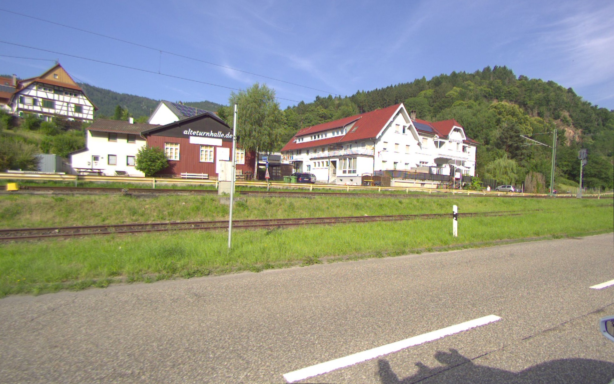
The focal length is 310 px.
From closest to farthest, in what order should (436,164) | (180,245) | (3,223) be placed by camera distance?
1. (180,245)
2. (3,223)
3. (436,164)

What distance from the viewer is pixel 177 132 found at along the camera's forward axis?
36.8 metres

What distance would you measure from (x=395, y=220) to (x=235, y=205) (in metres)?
7.06

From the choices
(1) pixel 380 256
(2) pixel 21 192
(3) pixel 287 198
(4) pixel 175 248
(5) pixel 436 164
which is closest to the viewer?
(4) pixel 175 248

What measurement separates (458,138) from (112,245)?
56.0 meters

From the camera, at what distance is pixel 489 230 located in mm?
11244

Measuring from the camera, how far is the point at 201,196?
14048mm

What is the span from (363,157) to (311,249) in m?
37.1

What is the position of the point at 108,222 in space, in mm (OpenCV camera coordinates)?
(-6674, 889, 10467)

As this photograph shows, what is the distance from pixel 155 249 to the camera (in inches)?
250

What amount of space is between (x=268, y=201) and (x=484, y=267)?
10.6 m

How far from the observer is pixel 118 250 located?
22.7 feet

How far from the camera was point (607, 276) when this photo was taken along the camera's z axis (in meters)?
5.98

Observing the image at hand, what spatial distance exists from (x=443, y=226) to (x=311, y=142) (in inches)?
1776

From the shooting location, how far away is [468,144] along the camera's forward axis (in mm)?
57460

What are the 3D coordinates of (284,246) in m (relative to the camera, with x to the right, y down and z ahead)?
(-0.59, 1.19, 7.51)

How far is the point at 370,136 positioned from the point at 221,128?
20.1m

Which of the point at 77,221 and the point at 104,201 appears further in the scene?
the point at 104,201

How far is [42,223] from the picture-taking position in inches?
389

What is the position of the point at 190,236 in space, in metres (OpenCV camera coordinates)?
(-3.25, 1.11, 8.60)

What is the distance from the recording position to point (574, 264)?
23.2 ft

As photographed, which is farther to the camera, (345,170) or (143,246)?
(345,170)

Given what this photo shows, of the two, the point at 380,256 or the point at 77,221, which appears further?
the point at 77,221
